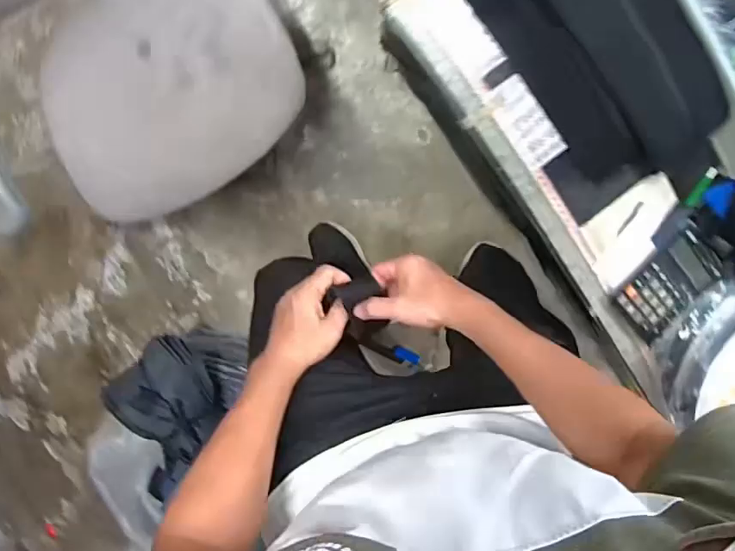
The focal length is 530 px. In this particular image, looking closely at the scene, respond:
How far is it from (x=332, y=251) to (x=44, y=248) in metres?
0.85

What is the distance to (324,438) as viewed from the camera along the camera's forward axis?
606 mm

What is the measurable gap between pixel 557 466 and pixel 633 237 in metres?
0.35

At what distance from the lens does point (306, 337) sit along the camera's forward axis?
0.61m

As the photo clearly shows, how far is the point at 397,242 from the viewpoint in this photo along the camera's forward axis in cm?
132.6

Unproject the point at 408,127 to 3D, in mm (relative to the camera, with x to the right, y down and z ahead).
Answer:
(96, -350, 1223)

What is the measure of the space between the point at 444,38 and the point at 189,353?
2.686ft

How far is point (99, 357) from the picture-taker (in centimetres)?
145.8

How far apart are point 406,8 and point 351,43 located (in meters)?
0.72

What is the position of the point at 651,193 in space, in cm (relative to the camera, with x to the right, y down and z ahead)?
(34.0, -9.1, 56.5)

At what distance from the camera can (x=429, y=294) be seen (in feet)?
1.97

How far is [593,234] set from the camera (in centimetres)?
58.2

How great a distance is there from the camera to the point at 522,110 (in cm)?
54.0

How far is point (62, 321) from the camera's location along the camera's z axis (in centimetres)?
144.8

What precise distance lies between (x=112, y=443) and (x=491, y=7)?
1075 mm

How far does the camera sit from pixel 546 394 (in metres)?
0.52

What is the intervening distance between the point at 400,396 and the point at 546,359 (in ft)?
0.68

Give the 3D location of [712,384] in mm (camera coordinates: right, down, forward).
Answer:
(428, 154, 557)
